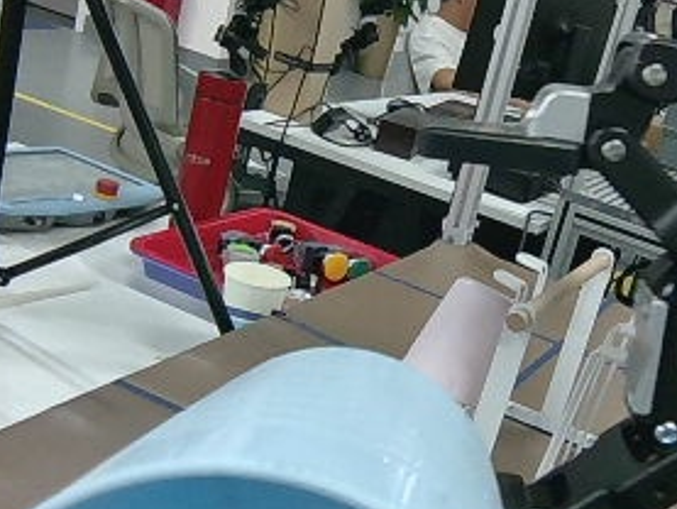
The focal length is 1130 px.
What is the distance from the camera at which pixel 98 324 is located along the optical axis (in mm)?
1217

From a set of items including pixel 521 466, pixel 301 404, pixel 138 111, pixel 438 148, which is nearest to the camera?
pixel 301 404

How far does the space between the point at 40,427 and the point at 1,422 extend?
0.17m

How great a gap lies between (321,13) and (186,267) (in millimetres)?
1103

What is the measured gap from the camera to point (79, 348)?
1.15 meters

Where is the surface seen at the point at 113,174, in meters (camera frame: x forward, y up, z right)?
(1.626, 0.111, -0.312)

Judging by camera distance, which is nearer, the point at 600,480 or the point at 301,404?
the point at 301,404

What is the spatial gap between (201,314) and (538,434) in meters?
0.45

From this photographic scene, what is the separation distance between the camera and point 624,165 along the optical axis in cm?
25.3

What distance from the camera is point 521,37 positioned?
1.45 metres

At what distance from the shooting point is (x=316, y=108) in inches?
96.96

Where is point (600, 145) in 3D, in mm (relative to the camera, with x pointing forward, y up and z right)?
(253, 25, 59)

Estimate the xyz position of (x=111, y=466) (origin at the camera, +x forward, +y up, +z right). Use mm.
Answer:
(148, -27, -29)

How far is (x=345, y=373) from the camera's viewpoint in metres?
0.19

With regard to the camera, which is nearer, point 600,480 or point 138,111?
point 600,480

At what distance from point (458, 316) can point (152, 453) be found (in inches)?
27.78

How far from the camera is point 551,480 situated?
0.29 metres

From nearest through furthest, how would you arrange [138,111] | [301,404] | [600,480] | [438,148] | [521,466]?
[301,404] → [438,148] → [600,480] → [521,466] → [138,111]

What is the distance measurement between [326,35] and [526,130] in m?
2.15

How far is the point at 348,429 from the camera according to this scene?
0.520 ft

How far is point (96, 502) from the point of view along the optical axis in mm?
169

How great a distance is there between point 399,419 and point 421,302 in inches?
43.90

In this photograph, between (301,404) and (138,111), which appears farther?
(138,111)
